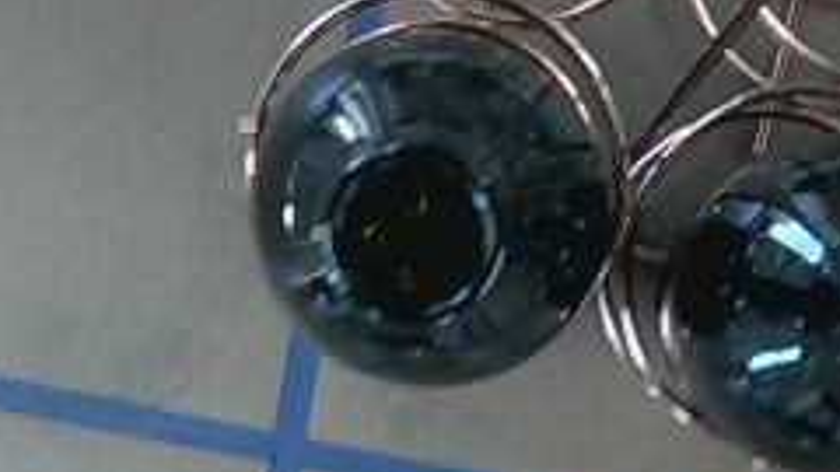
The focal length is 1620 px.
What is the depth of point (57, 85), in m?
0.466
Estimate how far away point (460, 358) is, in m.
0.318
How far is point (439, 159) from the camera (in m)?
0.221
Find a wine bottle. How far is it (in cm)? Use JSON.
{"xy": [432, 180], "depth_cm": 22.2}
